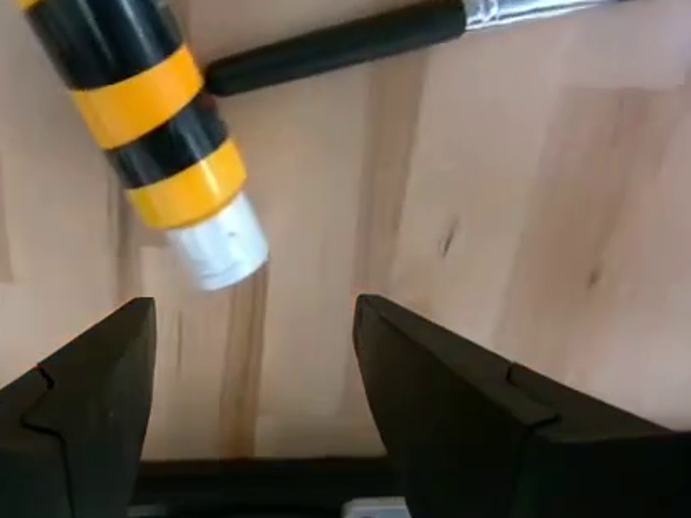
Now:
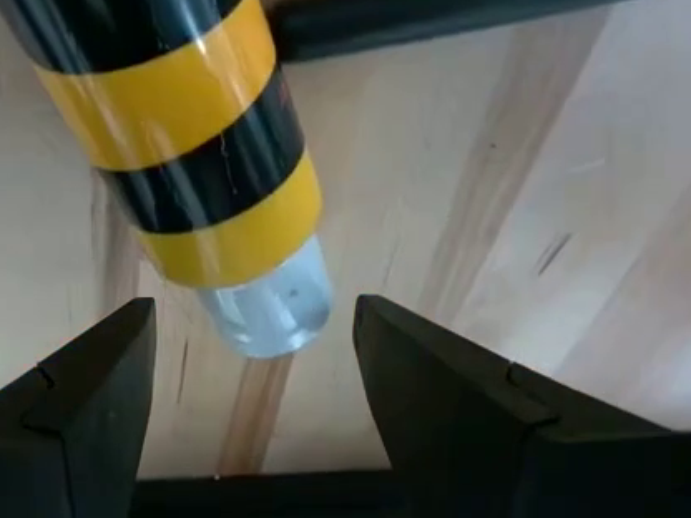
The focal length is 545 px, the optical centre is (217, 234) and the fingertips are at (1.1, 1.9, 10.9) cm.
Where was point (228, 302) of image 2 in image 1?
[192, 240]
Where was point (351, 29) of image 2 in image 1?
[254, 74]
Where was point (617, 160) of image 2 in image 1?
[472, 162]
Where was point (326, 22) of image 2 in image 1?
[238, 70]
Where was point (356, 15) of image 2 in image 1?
[256, 66]
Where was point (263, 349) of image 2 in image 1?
[221, 279]
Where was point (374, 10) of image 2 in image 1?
[266, 62]
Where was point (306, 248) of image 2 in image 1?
[238, 205]
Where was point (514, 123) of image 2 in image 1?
[387, 138]
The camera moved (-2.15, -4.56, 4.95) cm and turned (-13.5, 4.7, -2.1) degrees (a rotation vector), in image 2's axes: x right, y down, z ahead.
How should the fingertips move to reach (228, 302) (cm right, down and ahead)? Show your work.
In image 1: (192, 240)
Lens distortion: small
Corrected for the turn = (192, 240) rotated by (13.5, -4.7, 2.1) degrees = (148, 107)
Shift in y = 107 − 302 = -195 px
Pixels from centre = 107 − 234 = -127 px
Depth = (focal length × move down − pixels from centre × move ahead) / shift = (545 × (-4.56) − (-127) × 4.95) / (-195) = (-2485.2 − (-628.65)) / (-195) = -1856.55 / (-195) = 9.5 cm
Right of the camera = (x − centre x) × depth / focal length = (228 − 217) × 9.5 / 545 = 0.2 cm
Down from the camera = (y − centre y) × depth / focal length = (302 − 234) × 9.5 / 545 = 1.2 cm
From the fingertips = (right, down, depth) − fingertips = (0.2, 1.2, 9.5) − (1.1, 1.9, 10.9) = (-0.9, -0.7, -1.4) cm
Between the fingers? maybe
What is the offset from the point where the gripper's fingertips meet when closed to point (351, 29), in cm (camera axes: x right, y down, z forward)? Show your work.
In image 1: (254, 74)
Lens distortion: small
Corrected for the turn = (254, 74) rotated by (13.5, -4.7, 2.1) degrees = (220, -77)
Shift in x = 220 − 351 = -131 px
Pixels from centre = 220 − 217 = 3 px
Depth = (focal length × move right − pixels from centre × move ahead) / shift = (545 × (-2.15) − 3 × 4.95) / (-131) = (-1171.75 − 14.85) / (-131) = -1186.6 / (-131) = 9.1 cm
Right of the camera = (x − centre x) × depth / focal length = (351 − 217) × 9.1 / 545 = 2.2 cm
Down from the camera = (y − centre y) × depth / focal length = (29 − 234) × 9.1 / 545 = -3.4 cm
From the fingertips = (right, down, depth) − fingertips = (2.2, -3.4, 9.1) − (1.1, 1.9, 10.9) = (1.1, -5.3, -1.8) cm
Between the fingers? no
